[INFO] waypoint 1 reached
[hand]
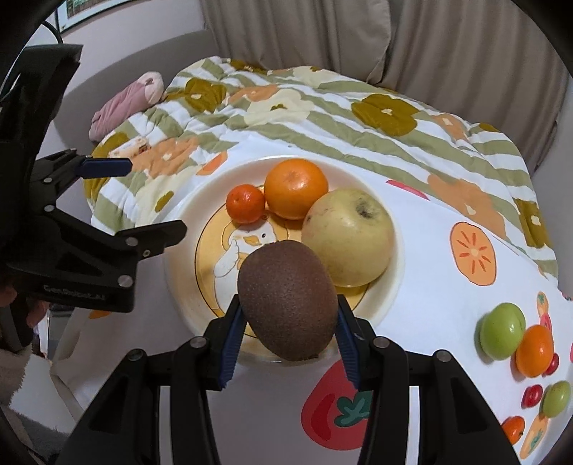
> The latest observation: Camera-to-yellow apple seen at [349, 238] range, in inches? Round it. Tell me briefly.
5 in.
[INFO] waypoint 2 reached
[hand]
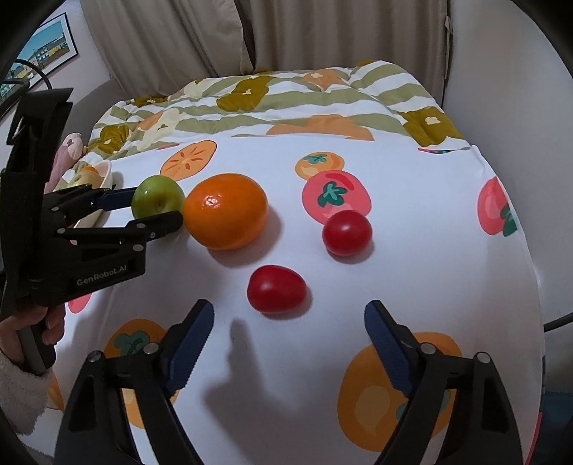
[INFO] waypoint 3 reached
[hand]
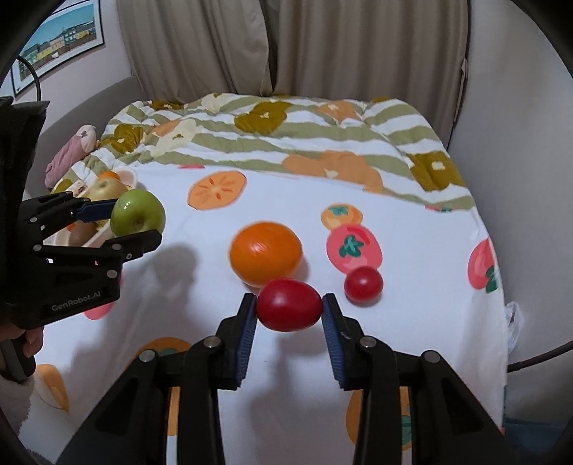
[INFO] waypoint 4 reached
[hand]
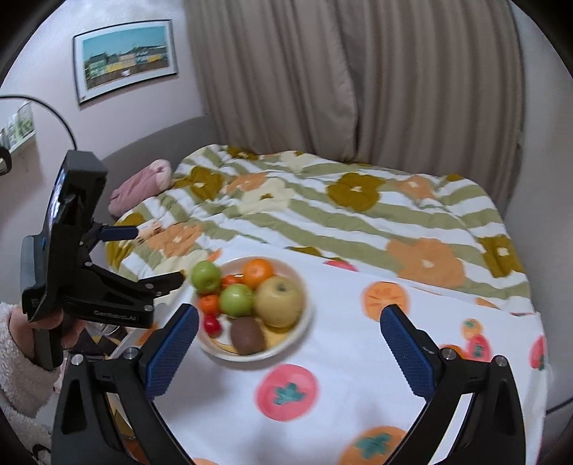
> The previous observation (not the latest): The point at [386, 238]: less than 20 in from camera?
yes
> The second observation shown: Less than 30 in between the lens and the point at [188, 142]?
yes
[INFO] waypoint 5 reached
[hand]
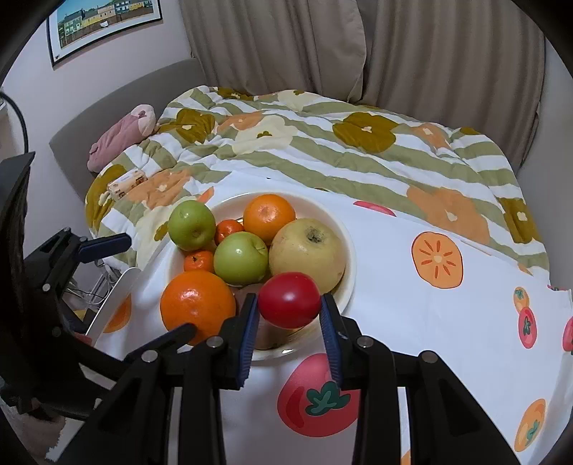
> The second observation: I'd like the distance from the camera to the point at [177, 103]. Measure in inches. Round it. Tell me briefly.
32 in, roughly.
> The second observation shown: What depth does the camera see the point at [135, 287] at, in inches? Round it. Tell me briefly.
The point at [135, 287] sits about 6 in away.
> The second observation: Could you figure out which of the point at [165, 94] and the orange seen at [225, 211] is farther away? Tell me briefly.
I'd go with the point at [165, 94].
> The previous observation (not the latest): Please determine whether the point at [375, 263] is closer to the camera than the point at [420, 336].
no
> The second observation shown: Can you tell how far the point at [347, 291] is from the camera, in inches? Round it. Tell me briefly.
5 in or so.
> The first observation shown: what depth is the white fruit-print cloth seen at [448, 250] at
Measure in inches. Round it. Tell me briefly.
It's 7 in away.
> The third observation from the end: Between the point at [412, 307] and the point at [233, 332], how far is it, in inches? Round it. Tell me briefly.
Just about 7 in.
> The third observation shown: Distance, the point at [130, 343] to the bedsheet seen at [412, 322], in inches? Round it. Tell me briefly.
Close to 11 in.
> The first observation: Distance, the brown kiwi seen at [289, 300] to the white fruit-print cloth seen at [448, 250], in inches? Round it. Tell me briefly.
Looks like 8 in.
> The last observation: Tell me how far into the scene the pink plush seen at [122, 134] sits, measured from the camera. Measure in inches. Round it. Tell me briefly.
26 in.
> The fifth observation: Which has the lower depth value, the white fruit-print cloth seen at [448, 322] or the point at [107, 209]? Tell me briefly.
Pretty sure it's the white fruit-print cloth seen at [448, 322].
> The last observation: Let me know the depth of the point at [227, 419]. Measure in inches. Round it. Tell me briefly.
Around 6 in.
